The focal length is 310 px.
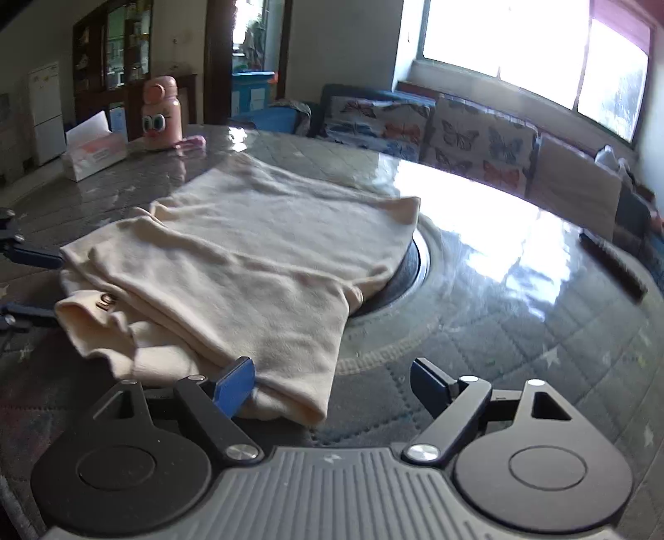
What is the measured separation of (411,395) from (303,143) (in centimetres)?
52.9

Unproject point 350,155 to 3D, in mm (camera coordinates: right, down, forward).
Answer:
(33, -238, 522)

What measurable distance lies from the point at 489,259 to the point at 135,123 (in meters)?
2.826

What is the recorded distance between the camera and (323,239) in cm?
30.0

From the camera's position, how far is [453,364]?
19.8cm

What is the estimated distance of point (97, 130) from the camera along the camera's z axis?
1.347 ft

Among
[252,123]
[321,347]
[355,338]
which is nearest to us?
[321,347]

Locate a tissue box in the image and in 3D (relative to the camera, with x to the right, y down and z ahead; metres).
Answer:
[93,152], at (-0.432, -0.245, 0.393)

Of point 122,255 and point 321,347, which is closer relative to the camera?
point 321,347

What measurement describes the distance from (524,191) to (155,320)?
181.1 cm

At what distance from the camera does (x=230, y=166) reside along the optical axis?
0.398 metres

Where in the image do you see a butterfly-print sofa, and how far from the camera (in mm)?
[448, 133], 1468 mm

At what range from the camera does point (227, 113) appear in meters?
2.454

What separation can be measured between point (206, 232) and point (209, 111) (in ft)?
8.764

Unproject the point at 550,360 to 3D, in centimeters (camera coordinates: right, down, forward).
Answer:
(18.3, 6.1, 20.6)

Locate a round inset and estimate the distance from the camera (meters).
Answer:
(409, 270), 0.278 meters

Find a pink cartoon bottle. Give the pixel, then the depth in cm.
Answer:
[160,114], 44.9 cm

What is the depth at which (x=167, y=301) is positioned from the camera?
186 mm

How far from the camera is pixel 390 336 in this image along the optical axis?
0.698 ft

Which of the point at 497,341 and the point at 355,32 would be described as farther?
the point at 355,32

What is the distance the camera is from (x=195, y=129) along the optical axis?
0.632m
